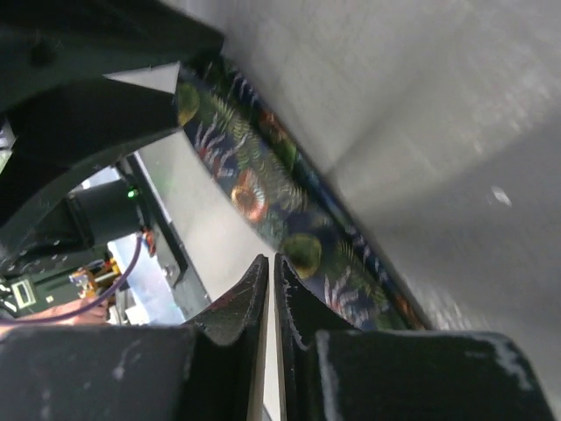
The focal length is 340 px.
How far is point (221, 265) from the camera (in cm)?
27.0
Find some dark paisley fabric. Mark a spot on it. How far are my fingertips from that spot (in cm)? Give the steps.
Where the fingertips would meet: pixel (271, 260), depth: about 14.9 cm
Dark paisley fabric: pixel (250, 155), depth: about 14.5 cm
Forward = object depth - fingertip depth = 14.5 - 14.9 = -0.4 cm
Right of the fingertips: about -0.9 cm
Down from the fingertips: about -4.4 cm
Straight-line distance = sqrt(forward^2 + right^2 + down^2) = sqrt((-0.4)^2 + (-0.9)^2 + (-4.4)^2) = 4.5 cm
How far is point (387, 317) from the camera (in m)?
0.12
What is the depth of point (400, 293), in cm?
12.3
